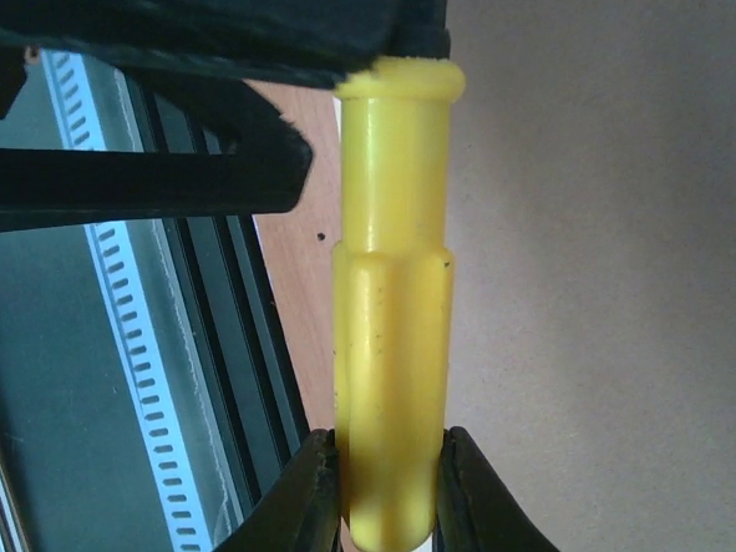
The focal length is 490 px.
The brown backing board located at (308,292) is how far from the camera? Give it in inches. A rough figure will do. 10 inches
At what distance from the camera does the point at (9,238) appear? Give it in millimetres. 375 millimetres
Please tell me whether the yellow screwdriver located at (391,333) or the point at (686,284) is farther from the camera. the point at (686,284)
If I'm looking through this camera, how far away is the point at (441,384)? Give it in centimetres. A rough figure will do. 8 centimetres
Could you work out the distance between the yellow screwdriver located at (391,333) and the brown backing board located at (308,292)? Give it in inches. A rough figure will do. 7 inches
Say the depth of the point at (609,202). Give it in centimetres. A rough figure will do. 18 centimetres
